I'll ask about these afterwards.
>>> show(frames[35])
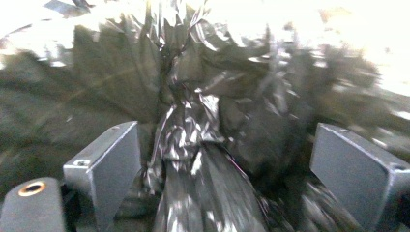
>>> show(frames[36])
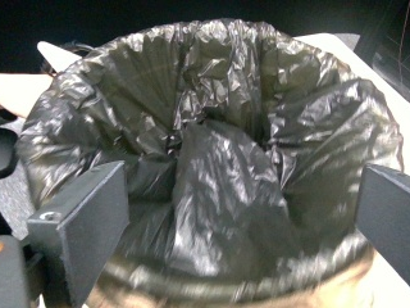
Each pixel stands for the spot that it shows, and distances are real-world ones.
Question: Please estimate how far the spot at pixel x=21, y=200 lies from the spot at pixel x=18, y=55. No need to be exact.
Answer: 55 cm.

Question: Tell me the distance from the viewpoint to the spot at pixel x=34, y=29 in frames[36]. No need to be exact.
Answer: 98 cm.

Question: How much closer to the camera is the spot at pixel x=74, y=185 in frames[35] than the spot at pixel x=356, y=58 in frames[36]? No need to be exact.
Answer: 48 cm.

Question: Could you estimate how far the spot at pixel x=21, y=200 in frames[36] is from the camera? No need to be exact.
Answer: 110 cm.

